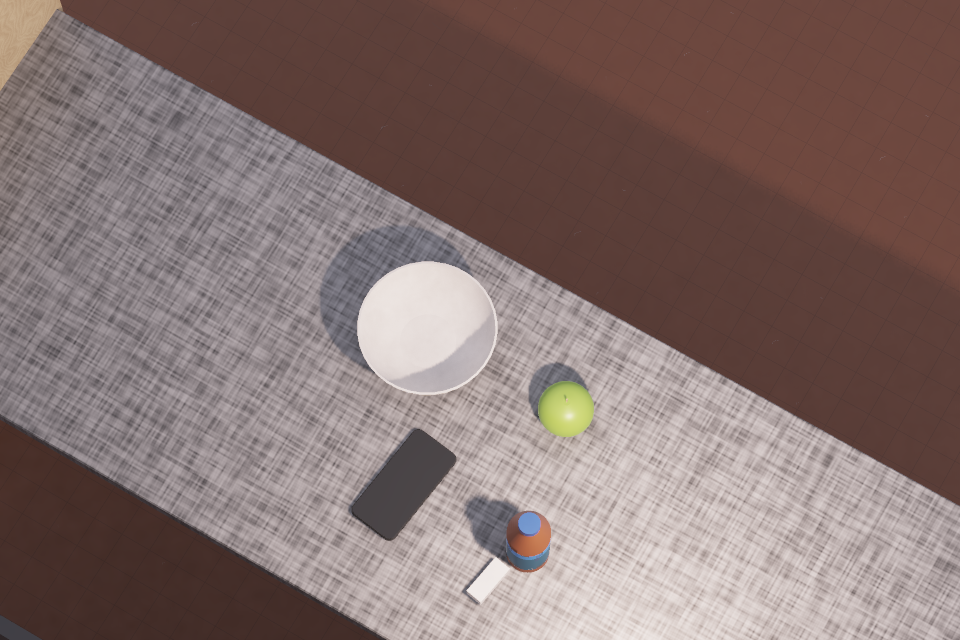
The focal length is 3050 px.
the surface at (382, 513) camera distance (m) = 4.23
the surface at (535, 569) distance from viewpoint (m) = 4.20
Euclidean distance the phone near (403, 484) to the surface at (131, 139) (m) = 0.66
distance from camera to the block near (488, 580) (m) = 4.19
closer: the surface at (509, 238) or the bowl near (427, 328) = bowl near (427, 328)
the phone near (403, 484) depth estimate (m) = 4.24
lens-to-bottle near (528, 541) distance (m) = 4.09
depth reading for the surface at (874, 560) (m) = 4.21
